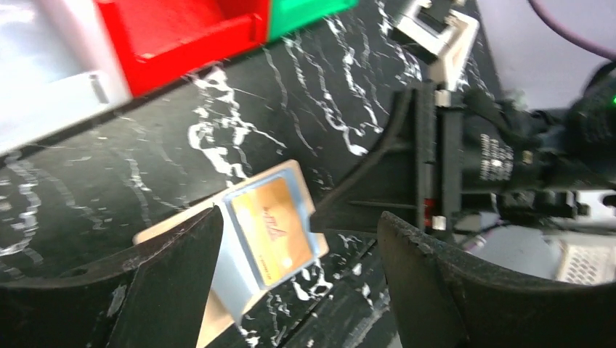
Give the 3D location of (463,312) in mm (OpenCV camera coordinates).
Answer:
(36, 30, 69)

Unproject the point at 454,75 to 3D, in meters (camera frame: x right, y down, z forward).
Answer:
(0.098, -0.065, 0.200)

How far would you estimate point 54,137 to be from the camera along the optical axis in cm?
20.8

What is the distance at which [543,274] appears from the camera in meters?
0.68

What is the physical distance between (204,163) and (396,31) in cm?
17.8

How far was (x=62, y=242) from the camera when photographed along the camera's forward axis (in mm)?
210

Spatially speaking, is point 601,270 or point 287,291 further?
point 601,270

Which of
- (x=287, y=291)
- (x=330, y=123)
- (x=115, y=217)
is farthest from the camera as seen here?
(x=330, y=123)

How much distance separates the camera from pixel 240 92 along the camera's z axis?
11.19 inches

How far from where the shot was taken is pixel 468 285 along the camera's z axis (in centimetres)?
6.7

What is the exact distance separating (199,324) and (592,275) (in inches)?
35.72

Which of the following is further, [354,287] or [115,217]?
[354,287]

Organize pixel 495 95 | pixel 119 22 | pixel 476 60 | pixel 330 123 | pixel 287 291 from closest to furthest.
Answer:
pixel 119 22
pixel 287 291
pixel 330 123
pixel 476 60
pixel 495 95

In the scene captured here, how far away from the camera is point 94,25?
0.16 metres

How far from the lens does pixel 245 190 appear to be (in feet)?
0.92

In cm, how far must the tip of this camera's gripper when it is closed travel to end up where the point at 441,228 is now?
10.7

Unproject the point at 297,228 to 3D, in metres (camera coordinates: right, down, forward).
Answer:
(-0.005, 0.049, 0.300)

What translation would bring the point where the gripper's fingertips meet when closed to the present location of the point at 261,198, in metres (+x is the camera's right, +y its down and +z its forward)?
(-0.035, 0.001, 0.133)

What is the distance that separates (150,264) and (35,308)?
3.4 cm

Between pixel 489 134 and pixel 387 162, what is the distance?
2.57 inches

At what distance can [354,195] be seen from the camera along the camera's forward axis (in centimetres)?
22.2

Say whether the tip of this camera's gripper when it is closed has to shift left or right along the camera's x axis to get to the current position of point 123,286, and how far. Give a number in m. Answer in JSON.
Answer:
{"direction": "left", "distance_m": 0.037}

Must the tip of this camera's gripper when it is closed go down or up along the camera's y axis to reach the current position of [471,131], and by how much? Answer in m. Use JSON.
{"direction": "up", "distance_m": 0.047}

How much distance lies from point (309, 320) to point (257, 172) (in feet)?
0.54

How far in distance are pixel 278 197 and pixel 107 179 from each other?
138mm

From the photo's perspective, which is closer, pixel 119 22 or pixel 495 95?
pixel 119 22

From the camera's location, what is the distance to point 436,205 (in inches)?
8.12
